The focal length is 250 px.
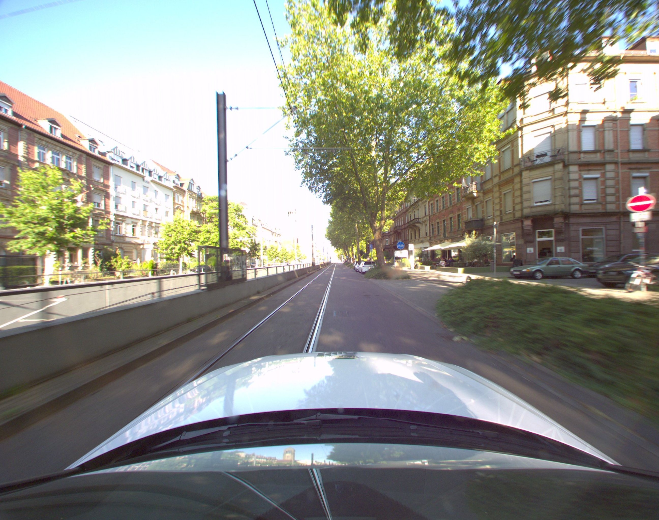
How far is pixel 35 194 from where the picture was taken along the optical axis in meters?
17.5

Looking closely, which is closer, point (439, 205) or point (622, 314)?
point (622, 314)

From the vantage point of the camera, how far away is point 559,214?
18.5 metres

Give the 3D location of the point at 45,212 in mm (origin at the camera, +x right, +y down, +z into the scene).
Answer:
(-20215, -3220, 17275)

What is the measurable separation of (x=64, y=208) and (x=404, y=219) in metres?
54.1

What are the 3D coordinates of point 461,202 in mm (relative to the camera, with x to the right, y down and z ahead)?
(16425, -7072, 31787)

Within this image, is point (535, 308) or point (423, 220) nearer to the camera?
point (535, 308)

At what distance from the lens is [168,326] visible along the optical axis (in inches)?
201

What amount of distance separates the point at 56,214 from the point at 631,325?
2740 cm

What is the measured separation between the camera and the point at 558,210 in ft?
61.3

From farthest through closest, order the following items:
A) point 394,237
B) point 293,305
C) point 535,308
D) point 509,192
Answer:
point 394,237 > point 509,192 > point 293,305 > point 535,308

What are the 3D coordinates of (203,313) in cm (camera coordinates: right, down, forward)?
(-344, 142, 646)

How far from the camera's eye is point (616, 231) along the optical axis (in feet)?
62.3

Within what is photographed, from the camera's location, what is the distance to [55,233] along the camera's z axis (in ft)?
55.1

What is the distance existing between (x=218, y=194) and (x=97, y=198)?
118 feet

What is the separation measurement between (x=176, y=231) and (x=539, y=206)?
126 ft

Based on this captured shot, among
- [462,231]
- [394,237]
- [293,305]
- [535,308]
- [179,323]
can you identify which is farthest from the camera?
[394,237]

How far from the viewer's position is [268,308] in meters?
8.10

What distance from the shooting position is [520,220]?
21.2 m

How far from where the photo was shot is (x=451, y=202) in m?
35.1

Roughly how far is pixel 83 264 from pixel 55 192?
508 inches

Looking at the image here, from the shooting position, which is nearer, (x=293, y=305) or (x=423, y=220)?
(x=293, y=305)

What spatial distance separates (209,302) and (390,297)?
6.52 metres
